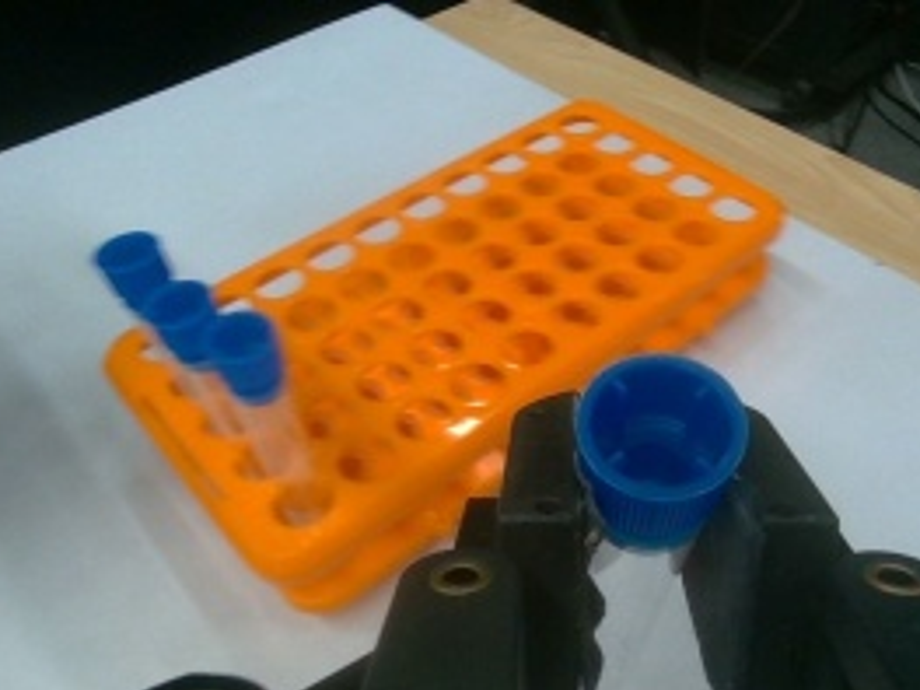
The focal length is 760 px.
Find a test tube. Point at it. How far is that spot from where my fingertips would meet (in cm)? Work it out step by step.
Where the fingertips would meet: at (618, 463), depth ≈ 11.2 cm
Test tube: at (243, 345), depth ≈ 17.1 cm
Ahead = object depth − fingertip depth = 17.1 − 11.2 = 5.9 cm
Right of the fingertips ≈ -8.0 cm
Down from the fingertips ≈ -2.3 cm
Distance = √(ahead² + right² + down²) = √(5.9² + (-8.0)² + (-2.3)²) = 10.2 cm
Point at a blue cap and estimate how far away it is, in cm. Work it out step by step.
Pixel: (659, 415)
Opposite edges: (662, 355), (662, 548)
Apparent span = 548 − 355 = 193 px
Physical span ≈ 2.2 cm
Depth = focal length × physical span / apparent span = 760 × 2.2 / 193 = 8.7 cm
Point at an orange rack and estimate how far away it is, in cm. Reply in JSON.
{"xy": [568, 253], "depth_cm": 29.7}
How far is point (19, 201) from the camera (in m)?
0.40
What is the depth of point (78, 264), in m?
0.37
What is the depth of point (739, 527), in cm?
7.7
